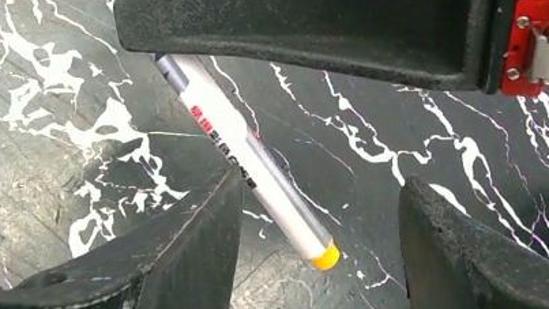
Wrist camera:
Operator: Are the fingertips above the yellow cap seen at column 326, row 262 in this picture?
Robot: yes
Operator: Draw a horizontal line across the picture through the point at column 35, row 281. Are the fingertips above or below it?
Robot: above
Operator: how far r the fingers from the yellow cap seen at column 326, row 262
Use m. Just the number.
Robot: 0.03
